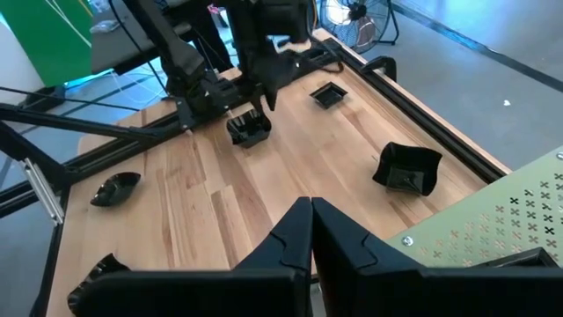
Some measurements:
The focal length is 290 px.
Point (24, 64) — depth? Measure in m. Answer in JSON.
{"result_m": 2.72}

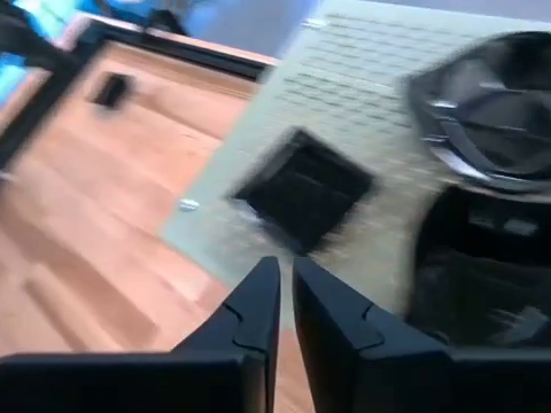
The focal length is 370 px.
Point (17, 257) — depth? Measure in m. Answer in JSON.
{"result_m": 0.52}

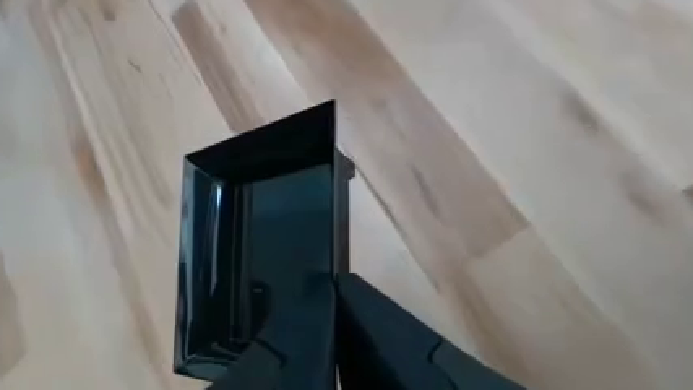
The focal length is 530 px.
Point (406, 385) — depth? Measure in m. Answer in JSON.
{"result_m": 0.06}

